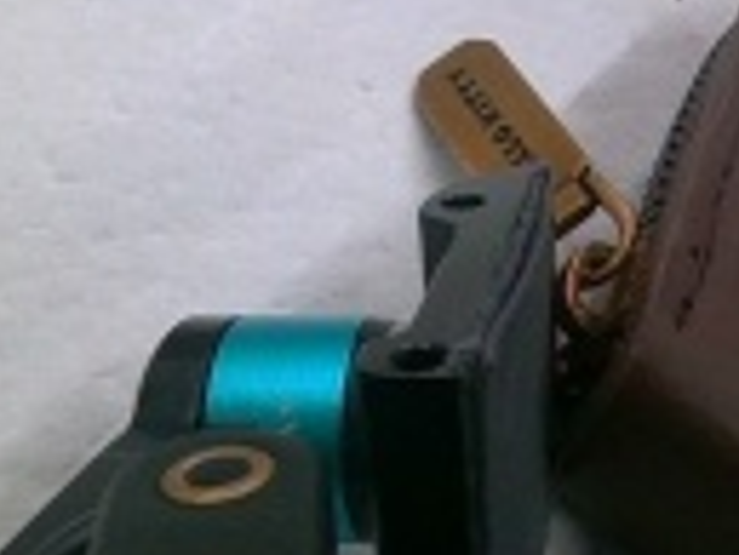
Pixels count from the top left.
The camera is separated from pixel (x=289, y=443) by 7 cm.
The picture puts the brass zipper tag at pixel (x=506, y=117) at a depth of 13 cm.
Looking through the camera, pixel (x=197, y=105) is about 12 cm away.
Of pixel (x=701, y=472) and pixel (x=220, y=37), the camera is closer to pixel (x=701, y=472).
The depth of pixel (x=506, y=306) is 8 cm.
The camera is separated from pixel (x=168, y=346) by 8 cm.
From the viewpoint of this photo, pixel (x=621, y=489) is 9 cm away.
